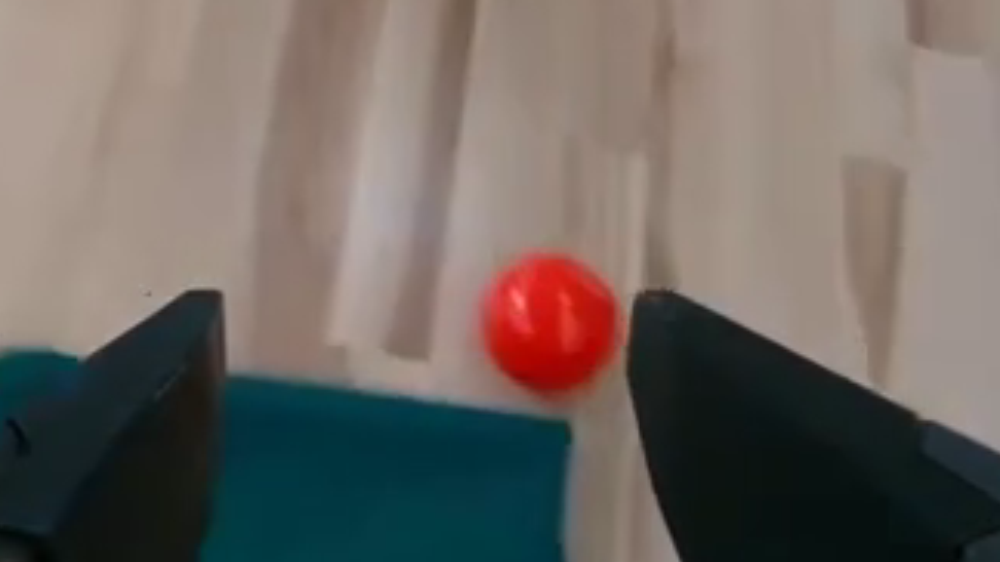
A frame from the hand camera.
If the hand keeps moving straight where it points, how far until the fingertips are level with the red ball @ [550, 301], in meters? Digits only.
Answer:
0.266
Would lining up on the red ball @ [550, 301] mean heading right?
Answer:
Yes.
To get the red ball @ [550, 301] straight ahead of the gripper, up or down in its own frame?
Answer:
down
